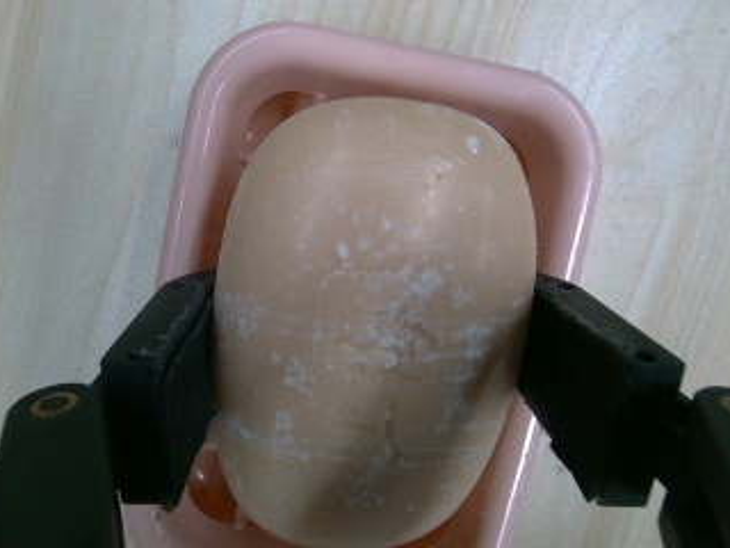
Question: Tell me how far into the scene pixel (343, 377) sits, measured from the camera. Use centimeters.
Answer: 7.5

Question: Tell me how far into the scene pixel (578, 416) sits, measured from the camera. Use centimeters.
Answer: 7.9

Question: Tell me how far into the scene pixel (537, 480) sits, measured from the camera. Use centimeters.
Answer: 14.5

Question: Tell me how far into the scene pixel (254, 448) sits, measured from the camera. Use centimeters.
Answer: 8.0

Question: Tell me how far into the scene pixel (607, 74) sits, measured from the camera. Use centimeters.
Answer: 13.5

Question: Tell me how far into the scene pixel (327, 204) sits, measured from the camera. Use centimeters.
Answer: 7.3

